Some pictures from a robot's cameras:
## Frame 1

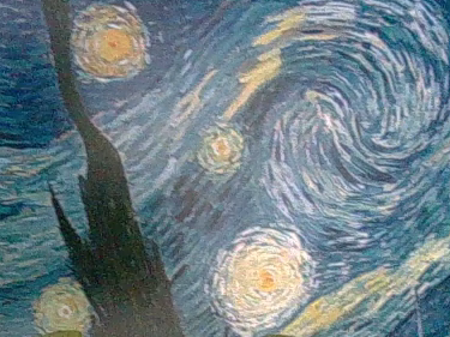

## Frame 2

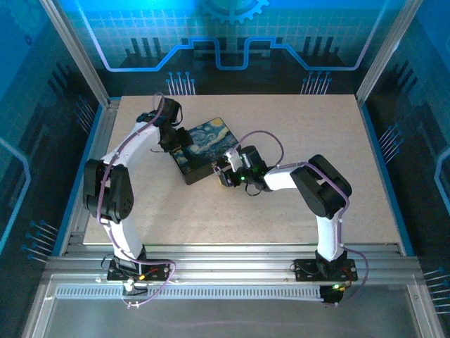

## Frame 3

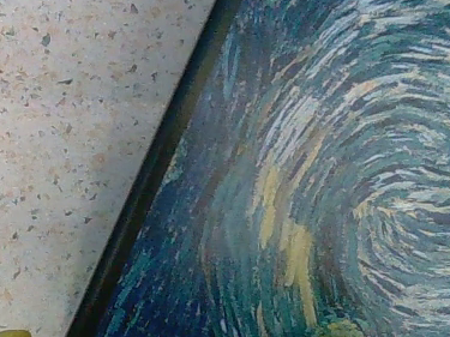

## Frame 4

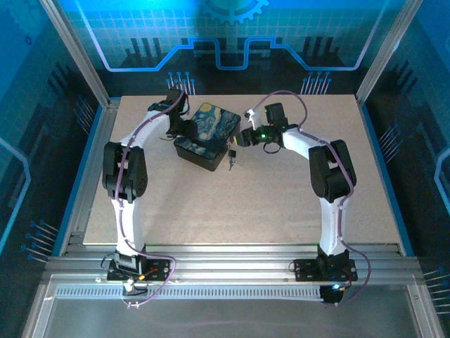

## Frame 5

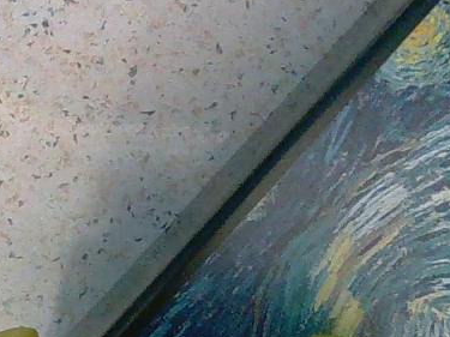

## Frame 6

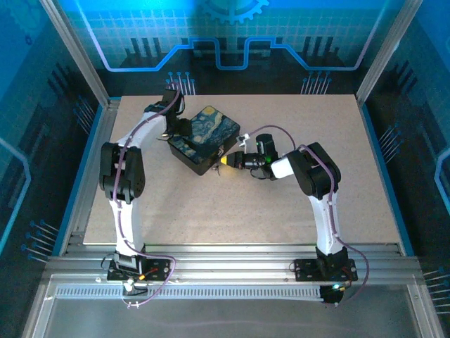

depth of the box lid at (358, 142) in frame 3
approx. 9.6 centimetres
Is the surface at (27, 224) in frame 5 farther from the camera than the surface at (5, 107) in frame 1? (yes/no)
yes
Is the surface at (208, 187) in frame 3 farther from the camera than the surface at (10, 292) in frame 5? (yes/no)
no
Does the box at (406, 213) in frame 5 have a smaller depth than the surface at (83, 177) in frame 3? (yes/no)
yes
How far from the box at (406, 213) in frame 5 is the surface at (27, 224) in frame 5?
approx. 12.9 centimetres
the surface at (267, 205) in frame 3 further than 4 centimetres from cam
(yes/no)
yes
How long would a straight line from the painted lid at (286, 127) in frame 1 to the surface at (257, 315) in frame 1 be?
approx. 5.2 centimetres
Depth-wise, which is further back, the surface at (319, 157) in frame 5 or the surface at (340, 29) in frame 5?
the surface at (340, 29) in frame 5
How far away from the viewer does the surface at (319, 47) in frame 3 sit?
approx. 9.6 centimetres
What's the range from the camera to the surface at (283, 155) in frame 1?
approx. 12.5 centimetres
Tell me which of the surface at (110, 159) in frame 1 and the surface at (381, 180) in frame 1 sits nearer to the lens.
the surface at (110, 159) in frame 1
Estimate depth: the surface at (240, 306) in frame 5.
approx. 9.0 centimetres
